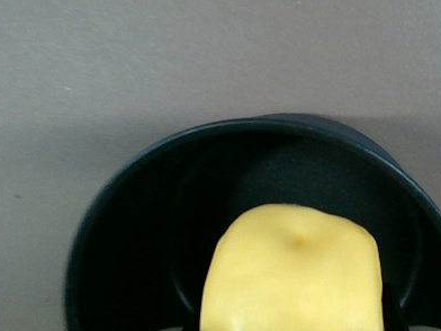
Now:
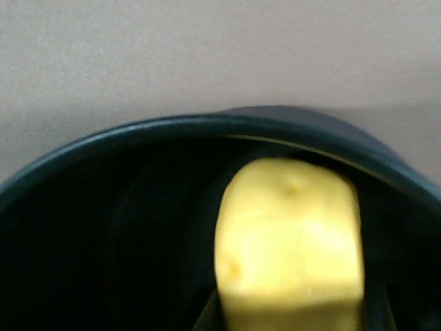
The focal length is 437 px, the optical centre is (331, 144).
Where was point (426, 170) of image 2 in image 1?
[412, 164]
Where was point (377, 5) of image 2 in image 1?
[378, 40]
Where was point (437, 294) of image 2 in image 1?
[418, 259]
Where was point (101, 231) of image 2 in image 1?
[169, 200]
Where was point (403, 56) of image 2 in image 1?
[397, 78]
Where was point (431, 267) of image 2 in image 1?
[414, 238]
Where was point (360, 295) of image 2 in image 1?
moved
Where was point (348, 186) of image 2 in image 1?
moved
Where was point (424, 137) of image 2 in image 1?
[411, 139]
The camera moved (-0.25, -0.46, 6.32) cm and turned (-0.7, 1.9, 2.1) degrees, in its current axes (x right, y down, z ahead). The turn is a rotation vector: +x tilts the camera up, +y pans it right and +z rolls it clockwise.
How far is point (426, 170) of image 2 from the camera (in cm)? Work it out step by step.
Match in image 1: (412, 164)
Lens distortion: small
Without the rotation = (412, 164) rotated by (0.7, -1.9, -2.1) degrees = (398, 156)
Shift in x = 398 - 426 = -28 px
Pixels from centre = 398 - 331 = 67 px
Depth = (focal length × move right - pixels from centre × move ahead) / shift = (437 × (-0.25) - 67 × 6.32) / (-28) = (-109.25 - 423.44) / (-28) = -532.69 / (-28) = 19.0 cm
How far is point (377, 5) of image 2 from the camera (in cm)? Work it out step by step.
Match in image 1: (378, 40)
Lens distortion: small
Without the rotation = (378, 40) rotated by (0.7, -1.9, -2.1) degrees = (360, 33)
Shift in y = 33 - 5 = 28 px
Pixels from centre = 33 - 144 = -111 px
Depth = (focal length × move down - pixels from centre × move ahead) / shift = (437 × (-0.46) - (-111) × 6.32) / 28 = (-201.02 - (-701.52)) / 28 = 500.5 / 28 = 17.9 cm
